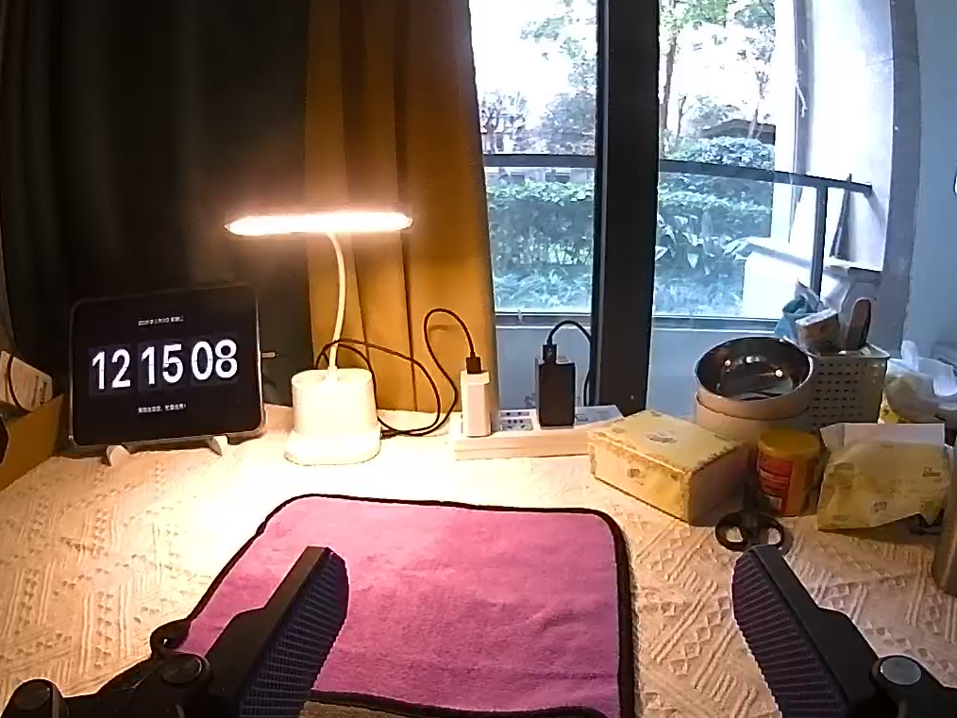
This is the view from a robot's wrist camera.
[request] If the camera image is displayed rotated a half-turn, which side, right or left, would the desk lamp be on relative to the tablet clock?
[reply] left
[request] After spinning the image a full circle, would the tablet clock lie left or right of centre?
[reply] left
